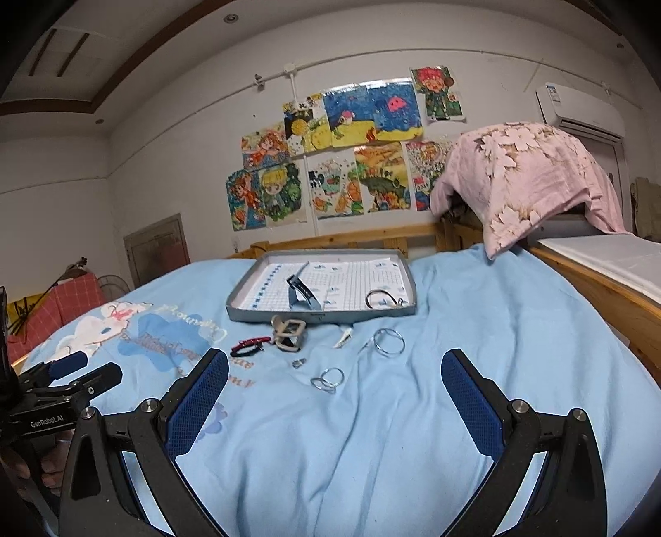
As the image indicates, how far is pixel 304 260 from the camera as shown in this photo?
0.637m

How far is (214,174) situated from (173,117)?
28.30 inches

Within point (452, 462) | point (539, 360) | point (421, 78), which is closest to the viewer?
point (452, 462)

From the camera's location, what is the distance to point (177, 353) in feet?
1.137

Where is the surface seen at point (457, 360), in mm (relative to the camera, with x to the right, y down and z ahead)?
(50, 33, 90)

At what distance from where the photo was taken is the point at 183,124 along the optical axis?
1361 mm

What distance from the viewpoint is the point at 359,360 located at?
31.0 cm

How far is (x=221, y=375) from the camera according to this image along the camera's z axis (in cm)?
9.5

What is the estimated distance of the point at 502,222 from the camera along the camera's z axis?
0.434 meters

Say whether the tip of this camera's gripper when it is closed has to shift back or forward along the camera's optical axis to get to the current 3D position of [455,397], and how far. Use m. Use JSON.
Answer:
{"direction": "back", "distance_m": 0.043}

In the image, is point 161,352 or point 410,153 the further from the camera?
point 410,153

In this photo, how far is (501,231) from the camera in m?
0.431

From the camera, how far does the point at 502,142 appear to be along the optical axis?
46.2 centimetres

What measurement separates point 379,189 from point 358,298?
0.930 meters

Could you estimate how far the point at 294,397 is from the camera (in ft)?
0.756

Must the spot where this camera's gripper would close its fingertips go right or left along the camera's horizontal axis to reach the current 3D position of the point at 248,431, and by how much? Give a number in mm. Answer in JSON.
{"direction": "left", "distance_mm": 74}

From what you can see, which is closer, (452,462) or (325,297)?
(452,462)

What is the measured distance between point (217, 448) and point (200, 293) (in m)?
0.419

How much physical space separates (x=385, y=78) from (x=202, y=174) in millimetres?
1283

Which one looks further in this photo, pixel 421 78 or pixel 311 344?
pixel 421 78

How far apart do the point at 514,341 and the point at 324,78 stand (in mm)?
1511

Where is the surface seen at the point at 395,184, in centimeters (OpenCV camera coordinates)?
(32.4, -48.1, 121.6)

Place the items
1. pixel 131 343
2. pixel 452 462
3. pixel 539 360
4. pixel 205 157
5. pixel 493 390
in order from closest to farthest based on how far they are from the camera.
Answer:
pixel 493 390, pixel 452 462, pixel 539 360, pixel 131 343, pixel 205 157

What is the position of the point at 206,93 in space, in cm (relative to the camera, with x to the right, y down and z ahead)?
(-88.4, -129.2, 125.8)

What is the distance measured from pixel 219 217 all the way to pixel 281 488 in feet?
5.334

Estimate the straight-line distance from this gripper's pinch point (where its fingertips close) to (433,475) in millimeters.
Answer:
131

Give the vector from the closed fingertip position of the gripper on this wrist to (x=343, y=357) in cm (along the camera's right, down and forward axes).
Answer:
(1.3, 6.7, 19.3)
